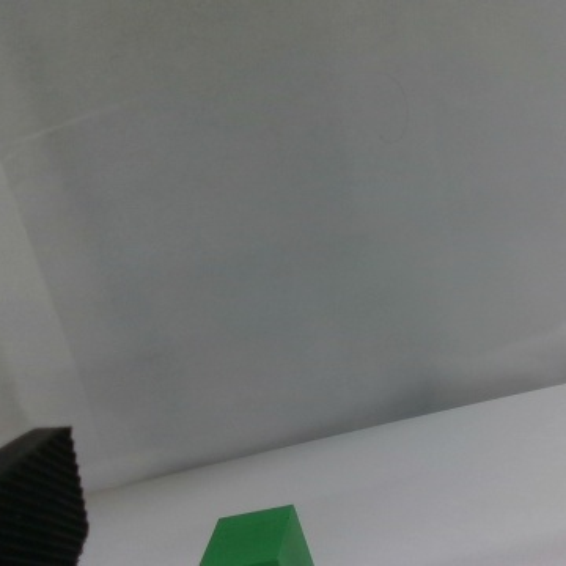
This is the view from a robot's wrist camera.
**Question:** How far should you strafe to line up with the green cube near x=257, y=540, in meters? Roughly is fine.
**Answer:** 0.06 m left

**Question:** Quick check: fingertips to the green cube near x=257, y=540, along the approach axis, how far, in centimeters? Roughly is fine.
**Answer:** Roughly 24 cm

